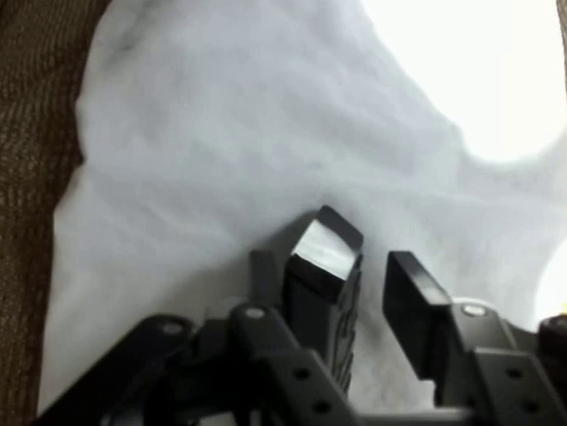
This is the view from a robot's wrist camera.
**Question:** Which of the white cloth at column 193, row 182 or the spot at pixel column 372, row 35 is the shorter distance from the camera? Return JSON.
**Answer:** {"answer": "white cloth at column 193, row 182"}

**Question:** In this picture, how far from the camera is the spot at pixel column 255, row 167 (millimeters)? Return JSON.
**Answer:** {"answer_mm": 181}

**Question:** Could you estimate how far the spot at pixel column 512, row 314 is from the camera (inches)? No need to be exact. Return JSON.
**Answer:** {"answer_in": 8}

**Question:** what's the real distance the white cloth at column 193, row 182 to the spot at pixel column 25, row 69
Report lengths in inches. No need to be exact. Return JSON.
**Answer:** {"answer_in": 5}

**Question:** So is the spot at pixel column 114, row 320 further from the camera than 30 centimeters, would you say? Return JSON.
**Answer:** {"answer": false}

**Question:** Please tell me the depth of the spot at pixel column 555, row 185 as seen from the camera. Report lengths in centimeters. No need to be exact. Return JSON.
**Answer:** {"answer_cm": 22}

